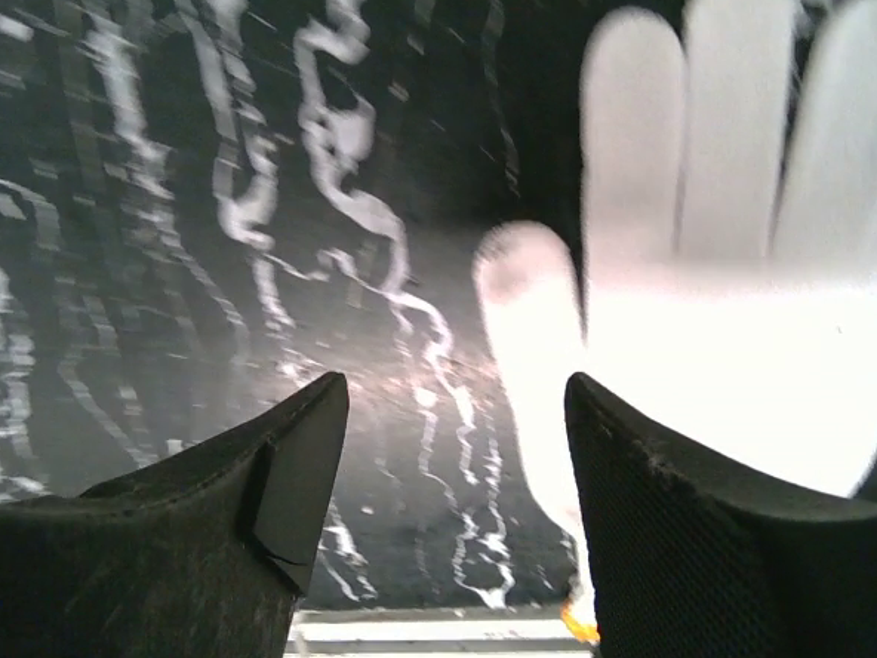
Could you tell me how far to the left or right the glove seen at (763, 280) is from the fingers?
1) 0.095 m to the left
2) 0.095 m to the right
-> 2) 0.095 m to the right
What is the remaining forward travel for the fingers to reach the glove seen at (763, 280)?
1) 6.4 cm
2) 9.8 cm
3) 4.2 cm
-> 3) 4.2 cm
